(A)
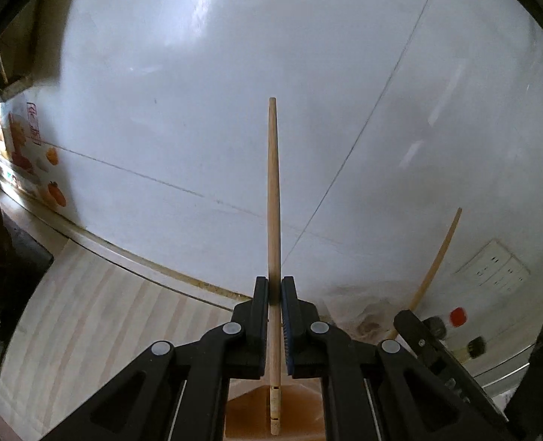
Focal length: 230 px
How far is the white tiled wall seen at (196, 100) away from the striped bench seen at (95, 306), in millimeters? 383 millimetres
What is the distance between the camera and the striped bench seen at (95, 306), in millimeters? 305 millimetres
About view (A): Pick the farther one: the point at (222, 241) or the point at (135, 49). the point at (222, 241)
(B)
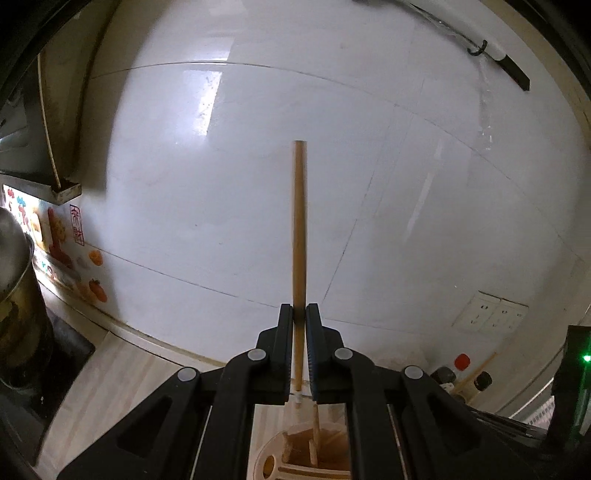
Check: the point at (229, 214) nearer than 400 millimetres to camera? yes
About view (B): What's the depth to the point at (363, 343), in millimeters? 341 millimetres
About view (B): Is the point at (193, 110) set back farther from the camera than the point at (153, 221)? no
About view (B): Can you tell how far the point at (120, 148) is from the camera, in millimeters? 216 millimetres
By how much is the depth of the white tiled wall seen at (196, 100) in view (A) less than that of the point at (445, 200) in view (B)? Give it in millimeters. 42 millimetres
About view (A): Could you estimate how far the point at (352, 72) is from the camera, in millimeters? 156 millimetres
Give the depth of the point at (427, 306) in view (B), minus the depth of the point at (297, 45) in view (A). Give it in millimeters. 154 millimetres
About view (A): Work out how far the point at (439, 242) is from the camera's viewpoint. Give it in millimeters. 254 millimetres
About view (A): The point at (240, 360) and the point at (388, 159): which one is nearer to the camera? the point at (240, 360)
